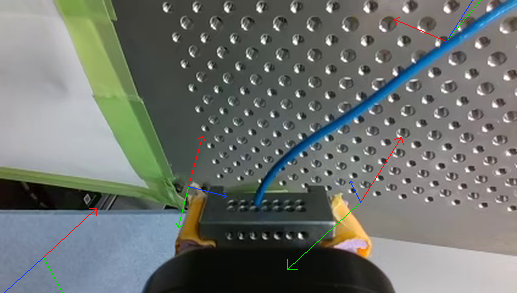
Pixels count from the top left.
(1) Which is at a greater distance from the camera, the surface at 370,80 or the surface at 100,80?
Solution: surface at 100,80
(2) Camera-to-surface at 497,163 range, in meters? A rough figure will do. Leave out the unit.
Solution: 0.26
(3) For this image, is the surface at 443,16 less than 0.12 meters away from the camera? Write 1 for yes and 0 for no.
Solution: 0
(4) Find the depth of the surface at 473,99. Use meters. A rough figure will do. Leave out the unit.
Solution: 0.23
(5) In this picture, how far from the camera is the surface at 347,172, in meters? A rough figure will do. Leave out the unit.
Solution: 0.30
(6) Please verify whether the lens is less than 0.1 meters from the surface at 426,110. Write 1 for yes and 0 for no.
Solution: 0
